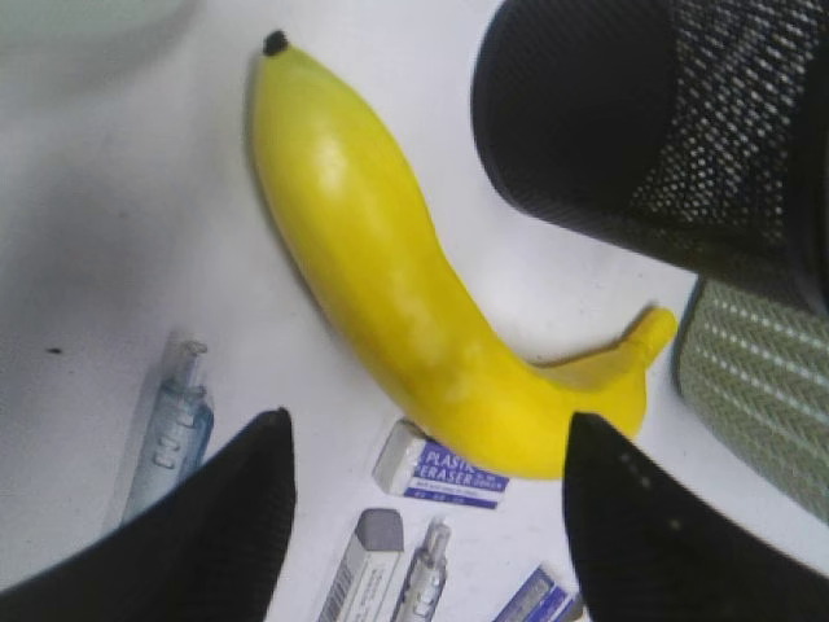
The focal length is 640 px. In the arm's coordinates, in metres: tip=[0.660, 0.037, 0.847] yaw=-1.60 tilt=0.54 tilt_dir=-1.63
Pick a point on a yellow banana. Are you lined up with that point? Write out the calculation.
Yellow banana: at (390, 298)
Spot straight below the gripper: (294, 320)
Error right in the image ≈ 0.014 m
Error up in the image ≈ 0.014 m
Image right, in the arm's axes = (cos(yaw), sin(yaw)) = (cos(-1.60), sin(-1.60)) = (-0.029, -1.000)
Image up, in the arm's axes = (-sin(yaw), cos(yaw)) = (1.000, -0.029)
Move = error right · image right + error up · image up = 0.014 · (-0.029, -1.000) + 0.014 · (1.000, -0.029) = (0.014, -0.014) m
New position = tip + move = (0.660, 0.037) + (0.014, -0.014) = (0.674, 0.023) m
Length of the move = √(0.014² + (-0.014)²) = 0.01980 m
Lined up (within 0.02 m)? 0.01980 < 0.02, so yes
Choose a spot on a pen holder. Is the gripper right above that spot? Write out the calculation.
Pen holder: at (648, 117)
Spot straight below the gripper: (294, 320)
Error right in the image ≈ 0.052 m
Error up in the image ≈ 0.059 m
Image right, in the arm's axes = (cos(yaw), sin(yaw)) = (cos(-1.60), sin(-1.60)) = (-0.029, -1.000)
Image up, in the arm's axes = (-sin(yaw), cos(yaw)) = (1.000, -0.029)
Move = error right · image right + error up · image up = 0.052 · (-0.029, -1.000) + 0.059 · (1.000, -0.029) = (0.057, -0.054) m
New position = tip + move = (0.660, 0.037) + (0.057, -0.054) = (0.717, -0.017) m
Length of the move = √(0.057² + (-0.054)²) = 0.079 m
Lined up (within 0.02 m)? 0.079 ≥ 0.02, so no
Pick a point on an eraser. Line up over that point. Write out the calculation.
Eraser: at (441, 471)
Spot straight below the gripper: (294, 320)
Error right in the image ≈ 0.043 m
Error up in the image ≈ -0.060 m
Image right, in the arm's axes = (cos(yaw), sin(yaw)) = (cos(-1.60), sin(-1.60)) = (-0.029, -1.000)
Image up, in the arm's axes = (-sin(yaw), cos(yaw)) = (1.000, -0.029)
Move = error right · image right + error up · image up = 0.043 · (-0.029, -1.000) + (-0.060) · (1.000, -0.029) = (-0.061, -0.041) m
New position = tip + move = (0.660, 0.037) + (-0.061, -0.041) = (0.599, -0.004) m
Length of the move = √((-0.061)² + (-0.041)²) = 0.073 m
Lined up already (within 0.02 m)? 0.073 ≥ 0.02, so no
